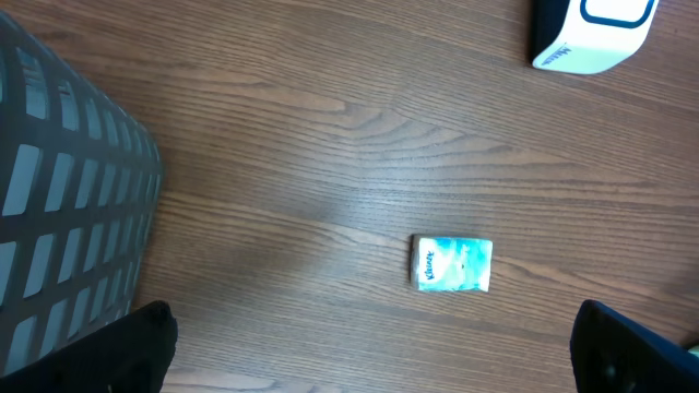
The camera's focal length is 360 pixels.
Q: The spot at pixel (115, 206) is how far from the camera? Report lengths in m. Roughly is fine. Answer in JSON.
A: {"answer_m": 0.21}
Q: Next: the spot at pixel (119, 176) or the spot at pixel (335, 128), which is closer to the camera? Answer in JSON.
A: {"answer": "spot at pixel (119, 176)"}
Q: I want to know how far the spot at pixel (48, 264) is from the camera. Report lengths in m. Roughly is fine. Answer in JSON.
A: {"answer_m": 0.15}
